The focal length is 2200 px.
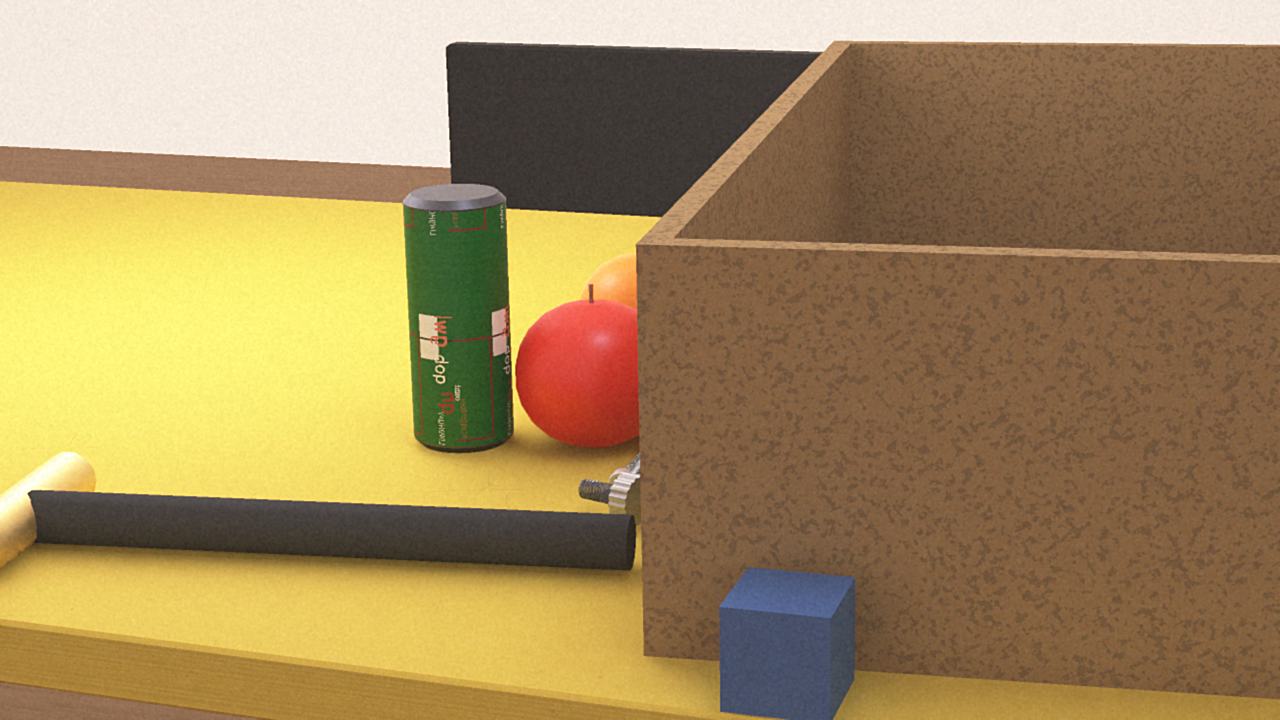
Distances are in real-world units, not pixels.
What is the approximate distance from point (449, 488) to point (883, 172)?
0.444 metres

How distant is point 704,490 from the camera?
0.863 metres

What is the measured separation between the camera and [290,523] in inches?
39.03

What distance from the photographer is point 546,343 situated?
1123 mm

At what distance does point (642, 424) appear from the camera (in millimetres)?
861

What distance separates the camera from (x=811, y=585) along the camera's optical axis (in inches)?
33.19

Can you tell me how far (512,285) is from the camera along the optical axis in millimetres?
1505

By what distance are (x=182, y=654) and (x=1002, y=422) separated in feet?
1.146

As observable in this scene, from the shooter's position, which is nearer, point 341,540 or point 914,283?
point 914,283

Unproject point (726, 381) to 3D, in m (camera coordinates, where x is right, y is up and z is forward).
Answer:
(0.033, -0.008, 0.849)

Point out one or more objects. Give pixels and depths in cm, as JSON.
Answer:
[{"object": "can", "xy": [459, 317], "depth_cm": 112.4}, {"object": "bolt", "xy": [615, 494], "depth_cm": 102.9}]

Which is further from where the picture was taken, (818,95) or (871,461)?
(818,95)

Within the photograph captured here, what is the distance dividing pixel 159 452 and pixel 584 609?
324 millimetres

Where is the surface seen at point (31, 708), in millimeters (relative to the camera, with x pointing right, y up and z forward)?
(-737, -422, 2665)

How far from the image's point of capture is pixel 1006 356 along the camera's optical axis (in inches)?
32.42

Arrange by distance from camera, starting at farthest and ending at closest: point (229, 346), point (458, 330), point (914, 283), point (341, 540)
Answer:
point (229, 346), point (458, 330), point (341, 540), point (914, 283)

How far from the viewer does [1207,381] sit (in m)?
0.810

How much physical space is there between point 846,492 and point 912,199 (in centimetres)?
58.9
